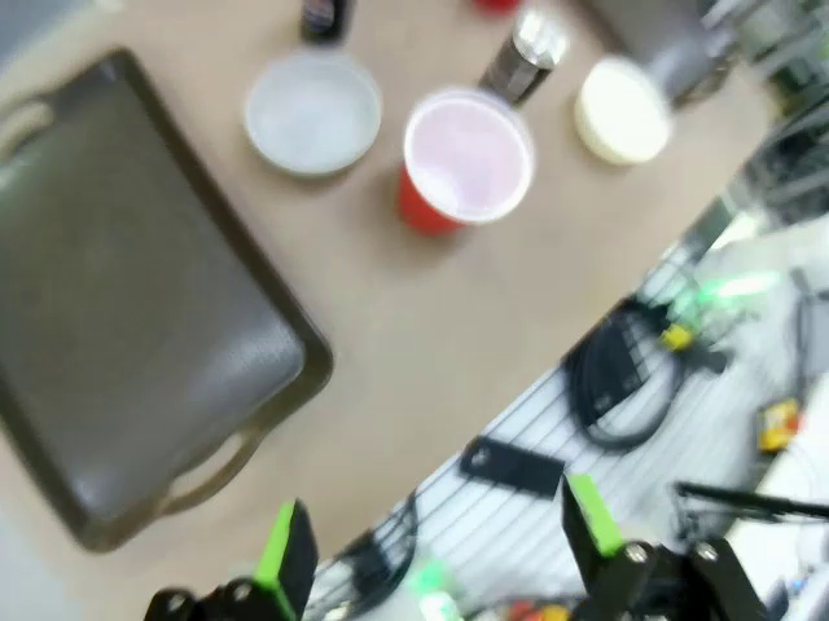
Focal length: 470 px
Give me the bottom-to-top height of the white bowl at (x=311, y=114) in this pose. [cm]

4.8 centimeters

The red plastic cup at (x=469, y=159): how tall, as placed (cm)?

10.8 centimeters

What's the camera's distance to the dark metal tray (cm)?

34.6 centimeters

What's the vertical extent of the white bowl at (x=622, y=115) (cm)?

5.3 centimeters

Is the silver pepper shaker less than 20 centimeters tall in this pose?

yes

